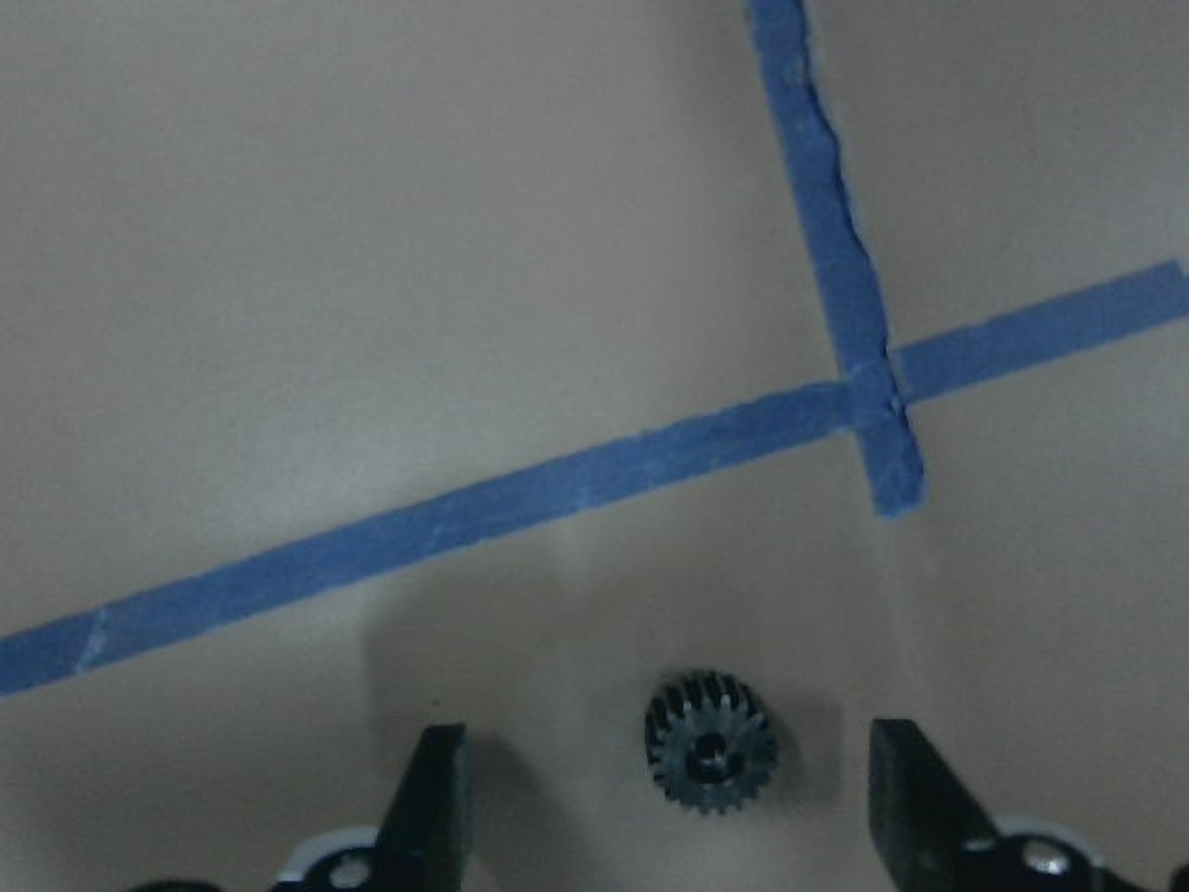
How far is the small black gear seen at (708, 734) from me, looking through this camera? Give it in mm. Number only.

152

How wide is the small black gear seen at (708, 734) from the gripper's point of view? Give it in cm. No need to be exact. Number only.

2

